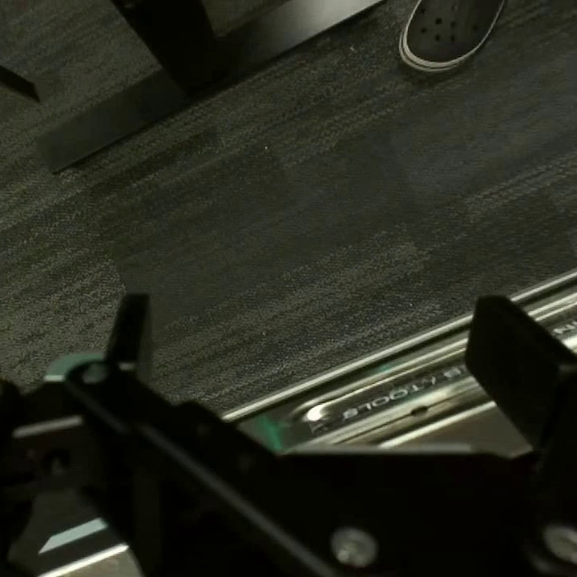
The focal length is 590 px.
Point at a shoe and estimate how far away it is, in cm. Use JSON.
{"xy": [447, 33], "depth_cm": 91.0}
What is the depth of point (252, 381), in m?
1.031
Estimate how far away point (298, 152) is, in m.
0.985
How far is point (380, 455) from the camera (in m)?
0.095
